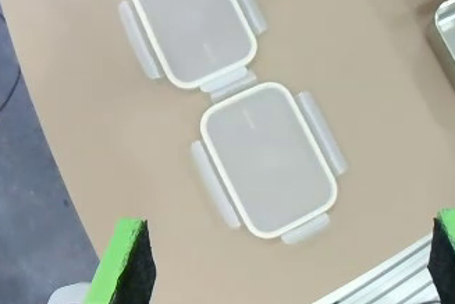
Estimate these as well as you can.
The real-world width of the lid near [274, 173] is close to 13 cm.
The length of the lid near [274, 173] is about 19 cm.
